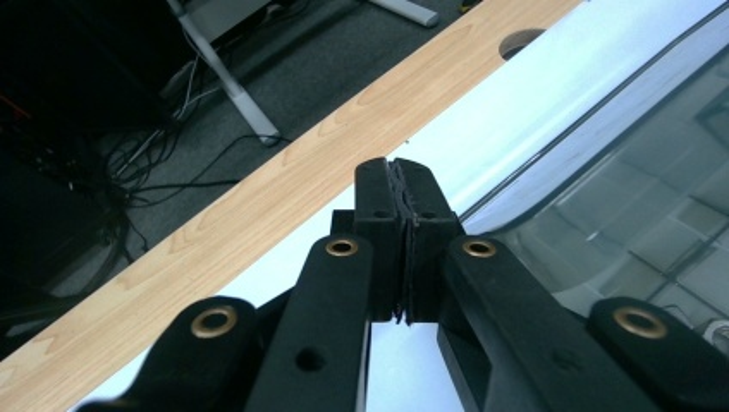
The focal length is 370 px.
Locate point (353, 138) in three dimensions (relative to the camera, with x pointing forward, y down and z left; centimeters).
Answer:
(32.9, -5.9, 0.8)

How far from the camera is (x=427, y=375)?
191 mm

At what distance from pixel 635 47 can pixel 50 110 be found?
185.2 cm

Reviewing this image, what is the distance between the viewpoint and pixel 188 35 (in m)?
1.351

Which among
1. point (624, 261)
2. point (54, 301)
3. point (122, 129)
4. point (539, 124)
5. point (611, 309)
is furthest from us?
point (122, 129)

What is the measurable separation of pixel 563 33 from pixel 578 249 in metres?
0.194

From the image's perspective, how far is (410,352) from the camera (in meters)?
0.200

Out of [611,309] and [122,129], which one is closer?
[611,309]

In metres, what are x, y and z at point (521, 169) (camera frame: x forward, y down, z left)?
(0.239, -0.023, -0.103)

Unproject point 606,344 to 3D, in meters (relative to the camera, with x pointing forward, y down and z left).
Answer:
(0.057, 0.021, -0.038)

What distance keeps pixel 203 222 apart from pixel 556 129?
28.7 cm

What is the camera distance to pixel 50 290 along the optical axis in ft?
3.899

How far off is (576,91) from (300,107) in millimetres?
1271

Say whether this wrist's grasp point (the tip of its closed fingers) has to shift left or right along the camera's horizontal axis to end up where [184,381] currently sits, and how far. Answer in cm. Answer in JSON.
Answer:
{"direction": "left", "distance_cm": 3.5}

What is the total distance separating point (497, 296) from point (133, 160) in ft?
5.906

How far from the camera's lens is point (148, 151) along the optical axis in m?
1.554

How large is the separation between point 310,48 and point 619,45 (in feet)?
5.025

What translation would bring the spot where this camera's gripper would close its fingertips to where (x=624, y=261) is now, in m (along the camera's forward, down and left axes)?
(0.080, 0.023, -0.126)

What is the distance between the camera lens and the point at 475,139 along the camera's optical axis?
26.4 cm

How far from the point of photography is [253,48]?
1.769 m

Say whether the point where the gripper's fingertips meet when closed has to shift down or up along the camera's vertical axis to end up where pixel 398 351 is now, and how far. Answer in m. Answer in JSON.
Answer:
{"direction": "down", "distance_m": 0.073}

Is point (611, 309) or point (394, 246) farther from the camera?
point (394, 246)

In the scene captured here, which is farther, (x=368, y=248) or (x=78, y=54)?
(x=78, y=54)

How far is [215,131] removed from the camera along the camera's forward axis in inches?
59.18

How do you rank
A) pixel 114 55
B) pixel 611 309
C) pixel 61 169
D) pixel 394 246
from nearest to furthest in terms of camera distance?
pixel 611 309, pixel 394 246, pixel 114 55, pixel 61 169

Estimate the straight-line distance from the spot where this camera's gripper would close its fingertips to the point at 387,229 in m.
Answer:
0.028

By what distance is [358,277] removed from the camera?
0.069m
